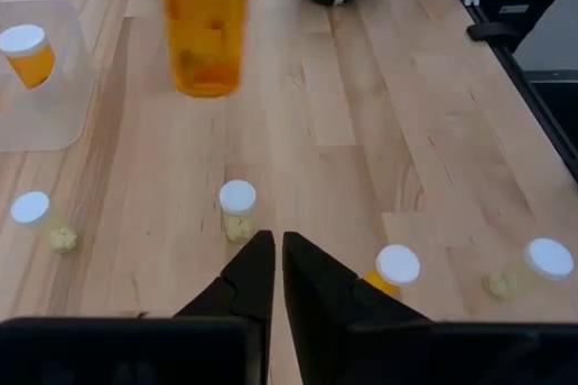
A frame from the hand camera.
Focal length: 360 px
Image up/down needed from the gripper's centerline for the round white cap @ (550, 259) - down
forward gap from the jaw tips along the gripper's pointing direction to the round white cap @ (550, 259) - 4.4 in
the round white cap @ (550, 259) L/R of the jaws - right
